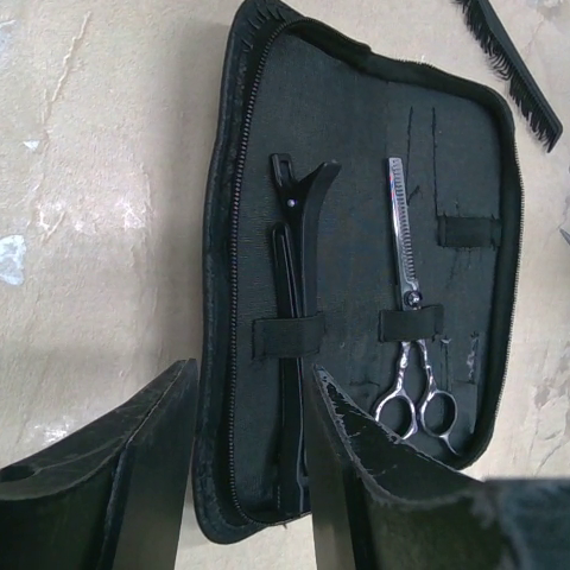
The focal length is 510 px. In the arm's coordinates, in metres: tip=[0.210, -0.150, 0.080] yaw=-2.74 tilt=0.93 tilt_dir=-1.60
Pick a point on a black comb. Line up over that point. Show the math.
Black comb: pixel (487, 29)
Where the gripper would land: (171, 343)
Gap right in the image ≈ 0.181 m
Gap up in the image ≈ 0.169 m
Image right, in the arm's axes = (cos(yaw), sin(yaw)) = (cos(-2.74), sin(-2.74)) = (-0.920, -0.391)
Image up, in the arm's axes = (-sin(yaw), cos(yaw)) = (0.391, -0.920)
Move = gap right × image right + gap up × image up = 0.181 × (-0.920, -0.391) + 0.169 × (0.391, -0.920) = (-0.100, -0.226) m
Goal = tip + move = (0.210, -0.150) + (-0.100, -0.226) = (0.110, -0.376) m
Distance to move = √((-0.100)² + (-0.226)²) = 0.247 m
Lined up before the move (within 0.02 m)? 0.247 ≥ 0.02, so no
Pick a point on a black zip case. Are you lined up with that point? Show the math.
Black zip case: pixel (329, 107)
Where the gripper would land: (171, 343)
Gap right in the image ≈ 0.065 m
Gap up in the image ≈ 0.102 m
Image right, in the arm's axes = (cos(yaw), sin(yaw)) = (cos(-2.74), sin(-2.74)) = (-0.920, -0.391)
Image up, in the arm's axes = (-sin(yaw), cos(yaw)) = (0.391, -0.920)
Move = gap right × image right + gap up × image up = 0.065 × (-0.920, -0.391) + 0.102 × (0.391, -0.920) = (-0.020, -0.119) m
Goal = tip + move = (0.210, -0.150) + (-0.020, -0.119) = (0.190, -0.269) m
Distance to move = √((-0.020)² + (-0.119)²) = 0.121 m
Lined up (within 0.02 m)? 0.121 ≥ 0.02, so no
